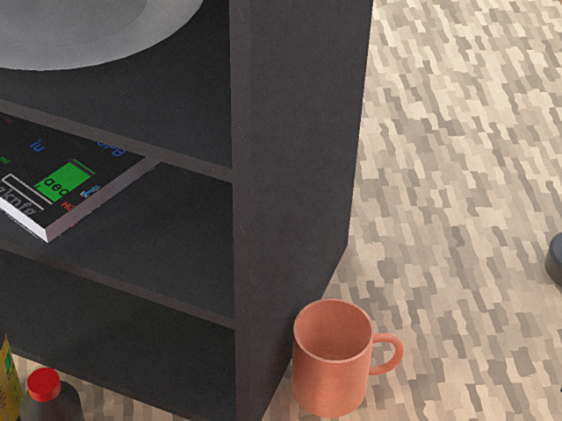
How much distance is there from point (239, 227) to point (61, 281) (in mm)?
434

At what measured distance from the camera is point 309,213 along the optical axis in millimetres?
988

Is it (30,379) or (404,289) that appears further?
(404,289)

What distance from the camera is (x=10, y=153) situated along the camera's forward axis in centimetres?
100.9

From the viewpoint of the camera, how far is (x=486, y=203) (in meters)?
1.297

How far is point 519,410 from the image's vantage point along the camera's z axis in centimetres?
107.8

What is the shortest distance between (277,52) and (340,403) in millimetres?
456

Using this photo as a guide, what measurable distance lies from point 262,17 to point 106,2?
10.94 inches

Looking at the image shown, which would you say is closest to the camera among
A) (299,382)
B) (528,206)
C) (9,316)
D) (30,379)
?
(30,379)

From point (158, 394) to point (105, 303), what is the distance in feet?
0.470

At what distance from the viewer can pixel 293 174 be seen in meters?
0.883

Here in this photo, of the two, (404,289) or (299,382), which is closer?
(299,382)

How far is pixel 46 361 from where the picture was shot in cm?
109.6

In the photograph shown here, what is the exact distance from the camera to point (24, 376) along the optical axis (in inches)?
43.04

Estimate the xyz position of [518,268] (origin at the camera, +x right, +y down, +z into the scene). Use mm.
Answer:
(293, 72, 1219)

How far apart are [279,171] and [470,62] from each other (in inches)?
29.74

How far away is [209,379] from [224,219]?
0.655 feet

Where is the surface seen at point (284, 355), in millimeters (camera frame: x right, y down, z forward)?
(3, 158, 1074)

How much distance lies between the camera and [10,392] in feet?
3.217

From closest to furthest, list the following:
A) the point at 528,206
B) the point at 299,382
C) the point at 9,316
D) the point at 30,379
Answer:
the point at 30,379 → the point at 299,382 → the point at 9,316 → the point at 528,206

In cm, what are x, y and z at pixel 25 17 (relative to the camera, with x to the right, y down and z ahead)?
(-22.9, -17.3, 88.7)

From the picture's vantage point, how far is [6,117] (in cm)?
104.8
